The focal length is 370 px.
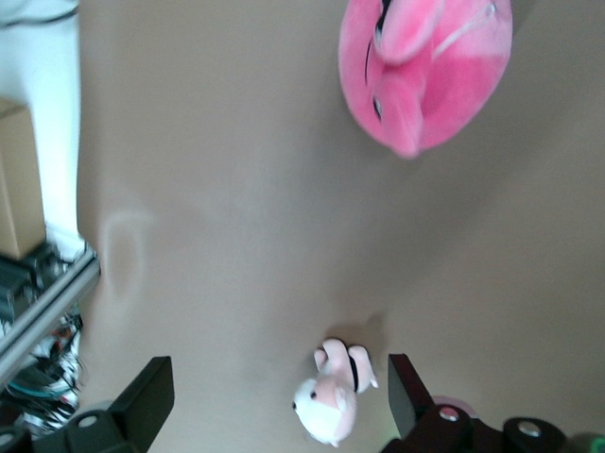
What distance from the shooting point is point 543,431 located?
9.3cm

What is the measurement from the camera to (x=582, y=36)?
377mm

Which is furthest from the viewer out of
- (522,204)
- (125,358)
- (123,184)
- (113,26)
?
(125,358)

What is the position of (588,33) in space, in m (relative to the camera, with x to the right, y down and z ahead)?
(0.293, -0.201, 0.375)

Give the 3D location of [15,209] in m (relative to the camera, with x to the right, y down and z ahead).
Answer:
(-0.477, -0.030, 0.598)

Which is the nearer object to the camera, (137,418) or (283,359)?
(137,418)

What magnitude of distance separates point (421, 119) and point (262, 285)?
0.474 metres

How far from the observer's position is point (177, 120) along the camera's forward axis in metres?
0.515

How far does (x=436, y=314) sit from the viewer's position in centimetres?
64.9

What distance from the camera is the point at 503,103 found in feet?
1.404

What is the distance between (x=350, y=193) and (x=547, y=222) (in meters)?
0.278

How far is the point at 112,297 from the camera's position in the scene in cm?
79.0

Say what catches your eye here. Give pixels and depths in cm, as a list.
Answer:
- pink toy [425,71]: 28.0 cm

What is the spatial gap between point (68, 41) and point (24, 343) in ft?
1.463

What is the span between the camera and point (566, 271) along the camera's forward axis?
549 millimetres

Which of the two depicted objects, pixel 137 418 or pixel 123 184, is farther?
pixel 123 184

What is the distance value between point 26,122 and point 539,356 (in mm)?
948

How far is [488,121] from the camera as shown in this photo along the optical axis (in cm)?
44.2
